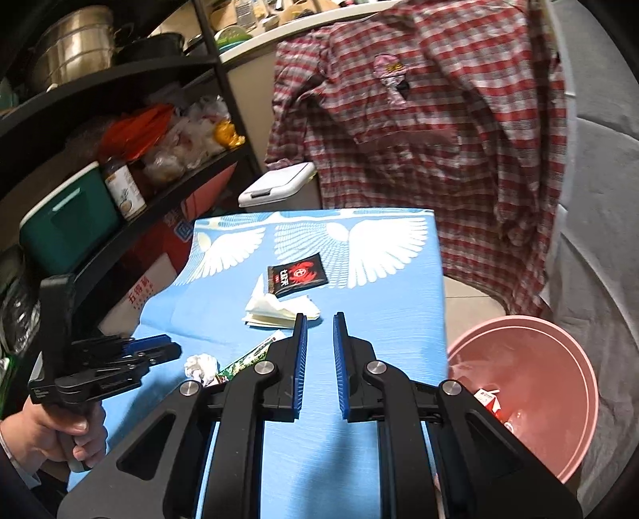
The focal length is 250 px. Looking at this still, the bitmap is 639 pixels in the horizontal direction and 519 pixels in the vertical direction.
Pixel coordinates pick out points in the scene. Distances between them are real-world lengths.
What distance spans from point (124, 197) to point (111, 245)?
114 mm

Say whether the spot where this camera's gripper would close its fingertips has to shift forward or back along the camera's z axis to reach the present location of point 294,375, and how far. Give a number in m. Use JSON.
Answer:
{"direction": "back", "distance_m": 0.053}

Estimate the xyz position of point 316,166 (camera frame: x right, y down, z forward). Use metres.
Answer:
(-0.009, -0.303, 0.741)

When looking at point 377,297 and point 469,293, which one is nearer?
point 377,297

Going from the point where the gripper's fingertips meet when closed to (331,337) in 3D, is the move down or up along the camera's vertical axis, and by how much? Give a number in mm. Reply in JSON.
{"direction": "down", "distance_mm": 46}

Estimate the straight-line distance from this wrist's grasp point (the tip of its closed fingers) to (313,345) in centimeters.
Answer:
13.9

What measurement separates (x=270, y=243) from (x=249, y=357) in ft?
0.764

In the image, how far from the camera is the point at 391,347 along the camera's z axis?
0.226 m

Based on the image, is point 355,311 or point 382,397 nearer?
point 382,397

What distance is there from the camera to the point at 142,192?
51.6 cm

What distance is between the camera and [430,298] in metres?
0.259

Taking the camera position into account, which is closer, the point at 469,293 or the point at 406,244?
the point at 406,244

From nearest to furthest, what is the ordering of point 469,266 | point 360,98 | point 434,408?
1. point 434,408
2. point 360,98
3. point 469,266

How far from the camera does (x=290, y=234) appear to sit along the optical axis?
0.442 metres

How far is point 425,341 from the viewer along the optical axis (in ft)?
0.713

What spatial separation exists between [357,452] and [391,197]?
698 mm

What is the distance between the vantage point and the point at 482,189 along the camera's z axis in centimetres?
45.4

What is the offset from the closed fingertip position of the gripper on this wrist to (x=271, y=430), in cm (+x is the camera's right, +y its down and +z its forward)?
(-4.5, 11.7, 5.4)

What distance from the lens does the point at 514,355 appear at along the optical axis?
0.839 feet

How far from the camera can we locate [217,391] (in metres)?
0.069

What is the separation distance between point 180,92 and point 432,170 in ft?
3.015

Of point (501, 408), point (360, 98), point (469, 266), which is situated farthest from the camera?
point (469, 266)

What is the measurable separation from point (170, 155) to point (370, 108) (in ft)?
1.862

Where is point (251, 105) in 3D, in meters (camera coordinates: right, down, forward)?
(-0.233, -0.532, 0.687)

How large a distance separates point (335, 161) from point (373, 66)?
33.4 cm

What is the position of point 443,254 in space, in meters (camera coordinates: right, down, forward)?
(0.364, -0.022, 0.661)

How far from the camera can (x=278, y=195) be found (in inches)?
24.39
